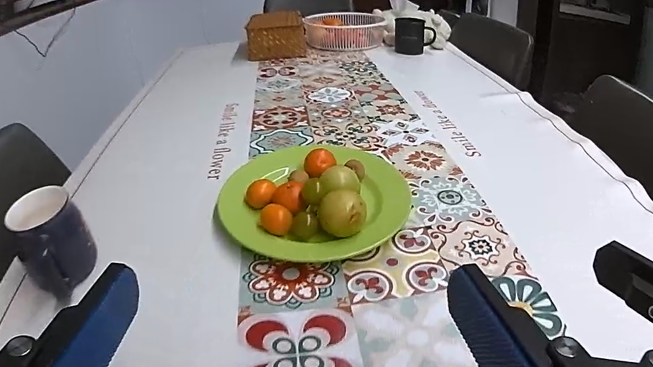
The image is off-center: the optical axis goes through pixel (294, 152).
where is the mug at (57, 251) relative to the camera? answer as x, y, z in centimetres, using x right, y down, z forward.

(-22.9, 9.0, 31.3)

